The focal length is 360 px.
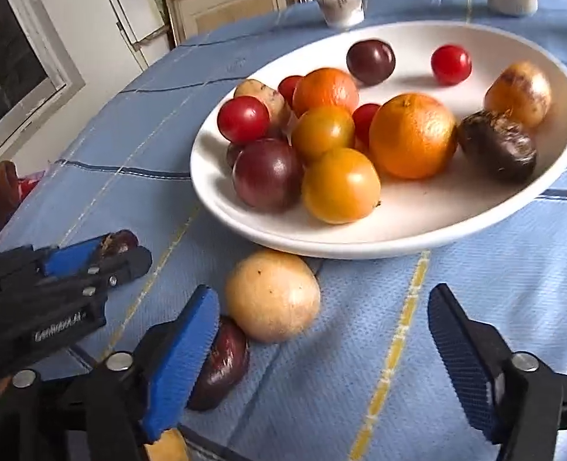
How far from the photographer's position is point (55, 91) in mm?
1171

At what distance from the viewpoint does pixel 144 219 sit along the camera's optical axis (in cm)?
27.4

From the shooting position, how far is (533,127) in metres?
0.158

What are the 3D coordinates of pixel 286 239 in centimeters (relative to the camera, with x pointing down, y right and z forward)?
(0.4, 0.1, 15.1)

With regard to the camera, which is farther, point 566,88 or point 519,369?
point 566,88

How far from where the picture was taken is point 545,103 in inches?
5.87

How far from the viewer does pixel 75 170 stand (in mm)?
406

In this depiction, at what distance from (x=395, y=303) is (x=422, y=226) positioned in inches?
1.53

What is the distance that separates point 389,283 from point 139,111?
1.403ft

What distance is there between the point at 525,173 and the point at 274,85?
8.61 inches

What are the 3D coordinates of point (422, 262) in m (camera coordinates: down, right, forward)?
(0.016, 0.065, 0.163)

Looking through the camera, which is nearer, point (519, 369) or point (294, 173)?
point (519, 369)

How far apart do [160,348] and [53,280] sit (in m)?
0.121

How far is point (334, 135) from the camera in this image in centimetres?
19.0

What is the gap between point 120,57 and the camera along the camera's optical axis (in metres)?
1.302

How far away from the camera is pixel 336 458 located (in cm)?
12.0

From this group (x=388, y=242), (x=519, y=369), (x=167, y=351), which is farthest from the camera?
(x=388, y=242)

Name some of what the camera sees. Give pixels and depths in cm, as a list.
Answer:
- plate (439, 237): 12.3 cm
